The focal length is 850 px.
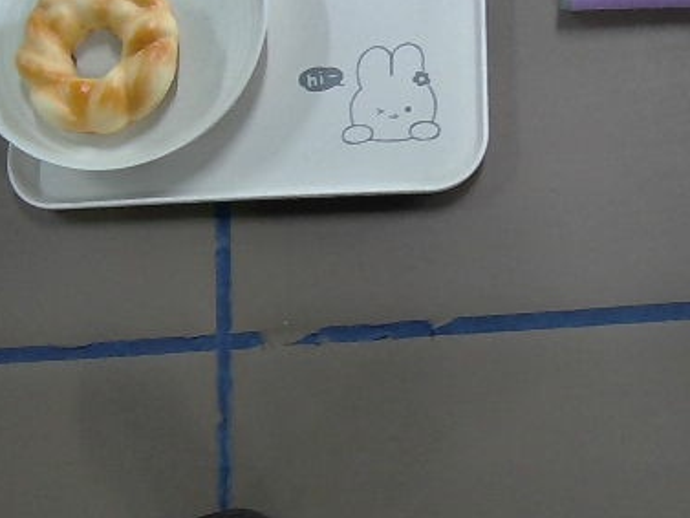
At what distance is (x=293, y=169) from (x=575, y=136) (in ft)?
0.558

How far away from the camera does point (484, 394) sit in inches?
18.50

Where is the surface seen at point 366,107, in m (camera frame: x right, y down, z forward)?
(0.014, -0.093, 0.517)

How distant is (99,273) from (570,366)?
293 mm

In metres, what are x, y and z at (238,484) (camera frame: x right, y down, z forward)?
(-0.061, 0.130, 0.496)

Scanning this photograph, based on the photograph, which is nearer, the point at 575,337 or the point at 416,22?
the point at 575,337

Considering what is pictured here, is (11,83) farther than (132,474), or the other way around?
(11,83)

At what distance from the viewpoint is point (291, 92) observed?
1.742 feet

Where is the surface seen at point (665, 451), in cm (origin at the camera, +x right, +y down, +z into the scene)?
(17.0, 10.2, 44.1)

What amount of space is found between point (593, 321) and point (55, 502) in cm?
33.5

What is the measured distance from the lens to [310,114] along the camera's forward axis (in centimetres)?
52.5

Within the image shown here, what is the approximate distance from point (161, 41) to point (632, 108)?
0.285 metres

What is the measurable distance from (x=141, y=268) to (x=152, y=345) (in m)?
0.049

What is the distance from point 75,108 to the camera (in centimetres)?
52.7

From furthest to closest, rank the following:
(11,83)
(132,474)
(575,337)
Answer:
(11,83)
(132,474)
(575,337)

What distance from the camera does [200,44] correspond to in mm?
547

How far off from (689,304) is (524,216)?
0.103 m

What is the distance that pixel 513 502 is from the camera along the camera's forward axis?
45.5 cm

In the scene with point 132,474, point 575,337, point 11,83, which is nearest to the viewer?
point 575,337

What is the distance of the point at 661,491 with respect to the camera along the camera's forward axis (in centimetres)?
43.7

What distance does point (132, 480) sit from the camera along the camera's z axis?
0.511 meters

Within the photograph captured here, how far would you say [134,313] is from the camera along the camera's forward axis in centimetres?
53.1
